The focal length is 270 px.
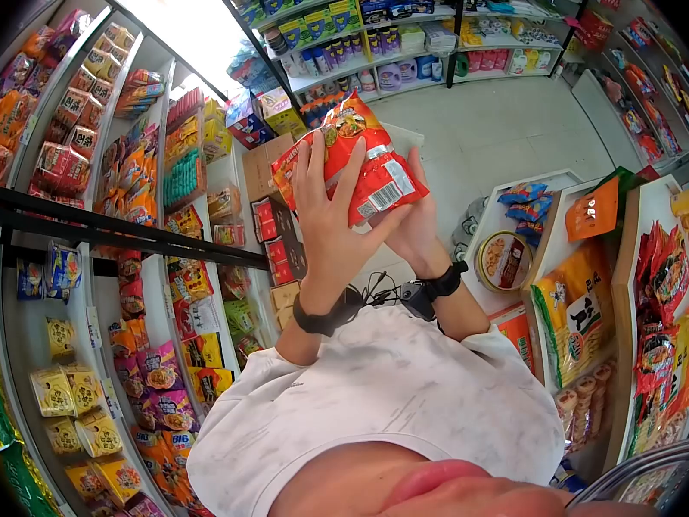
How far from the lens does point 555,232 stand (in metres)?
0.607

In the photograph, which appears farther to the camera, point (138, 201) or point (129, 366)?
point (138, 201)

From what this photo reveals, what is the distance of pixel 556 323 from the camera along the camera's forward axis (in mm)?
544

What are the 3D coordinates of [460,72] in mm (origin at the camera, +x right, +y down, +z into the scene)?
(894, -1453, 1536)

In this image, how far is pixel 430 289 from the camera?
1.178 feet

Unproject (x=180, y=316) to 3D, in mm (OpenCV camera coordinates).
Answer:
(-690, 240, 936)

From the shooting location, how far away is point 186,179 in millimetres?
992

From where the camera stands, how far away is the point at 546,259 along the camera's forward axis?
1.959 feet

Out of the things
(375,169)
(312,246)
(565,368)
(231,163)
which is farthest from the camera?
(231,163)

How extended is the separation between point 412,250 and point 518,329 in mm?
766

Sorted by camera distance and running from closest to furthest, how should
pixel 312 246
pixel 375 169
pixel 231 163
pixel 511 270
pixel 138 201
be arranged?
pixel 375 169, pixel 312 246, pixel 138 201, pixel 511 270, pixel 231 163

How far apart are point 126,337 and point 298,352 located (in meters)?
0.702

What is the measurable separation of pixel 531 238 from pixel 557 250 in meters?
0.393

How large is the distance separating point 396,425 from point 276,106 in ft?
6.019

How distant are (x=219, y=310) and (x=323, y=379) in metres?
0.844

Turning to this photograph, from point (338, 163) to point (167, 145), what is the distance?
1.340 m

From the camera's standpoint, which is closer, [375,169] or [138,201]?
[375,169]

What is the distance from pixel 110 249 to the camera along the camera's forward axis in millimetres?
701

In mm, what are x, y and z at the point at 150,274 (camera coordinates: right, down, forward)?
(-664, 52, 726)

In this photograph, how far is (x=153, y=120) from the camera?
2.754 feet

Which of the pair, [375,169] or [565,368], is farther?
[565,368]

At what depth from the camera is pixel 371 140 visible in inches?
10.37

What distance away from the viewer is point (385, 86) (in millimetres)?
1627
